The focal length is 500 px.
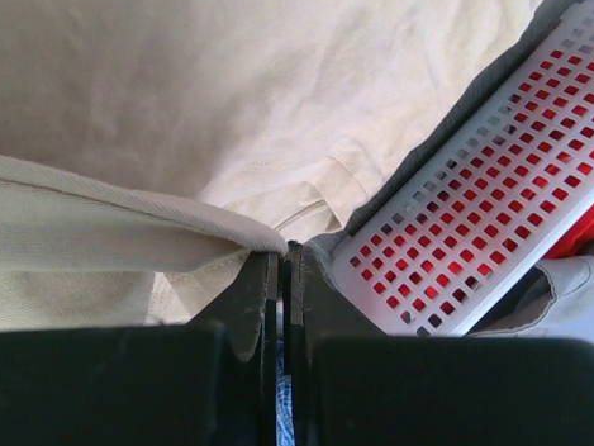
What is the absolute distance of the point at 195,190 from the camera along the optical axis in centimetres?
21.8

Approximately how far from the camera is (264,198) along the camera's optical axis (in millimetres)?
258

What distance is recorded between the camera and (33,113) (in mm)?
146

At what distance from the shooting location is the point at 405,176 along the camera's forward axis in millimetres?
359

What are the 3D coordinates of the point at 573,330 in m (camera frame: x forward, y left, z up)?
(0.507, -0.280, -0.108)

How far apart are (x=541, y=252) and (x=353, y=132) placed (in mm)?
124

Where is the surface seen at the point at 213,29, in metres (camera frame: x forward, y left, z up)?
(0.166, 0.029, 0.066)

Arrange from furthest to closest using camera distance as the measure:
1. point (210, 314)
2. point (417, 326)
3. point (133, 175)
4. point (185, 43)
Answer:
point (417, 326), point (133, 175), point (185, 43), point (210, 314)

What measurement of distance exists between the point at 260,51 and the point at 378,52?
0.07m

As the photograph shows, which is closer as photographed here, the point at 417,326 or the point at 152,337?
the point at 152,337

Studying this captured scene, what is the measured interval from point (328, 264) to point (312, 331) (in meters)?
0.29

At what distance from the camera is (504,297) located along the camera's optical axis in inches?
12.19

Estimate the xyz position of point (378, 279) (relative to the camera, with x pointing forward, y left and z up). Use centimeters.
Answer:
(32.9, -5.3, -3.7)

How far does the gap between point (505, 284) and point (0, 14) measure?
26.0 centimetres

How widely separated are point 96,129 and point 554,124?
10.77 inches

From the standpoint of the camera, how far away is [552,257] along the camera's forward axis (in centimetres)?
31.4

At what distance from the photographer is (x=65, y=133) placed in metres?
0.16

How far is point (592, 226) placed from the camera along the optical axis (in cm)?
33.1

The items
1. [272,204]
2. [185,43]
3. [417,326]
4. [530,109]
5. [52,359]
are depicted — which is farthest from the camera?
[530,109]

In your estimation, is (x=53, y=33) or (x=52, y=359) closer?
(x=52, y=359)

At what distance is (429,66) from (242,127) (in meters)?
0.11

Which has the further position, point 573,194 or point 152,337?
point 573,194

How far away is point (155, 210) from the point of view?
0.476ft
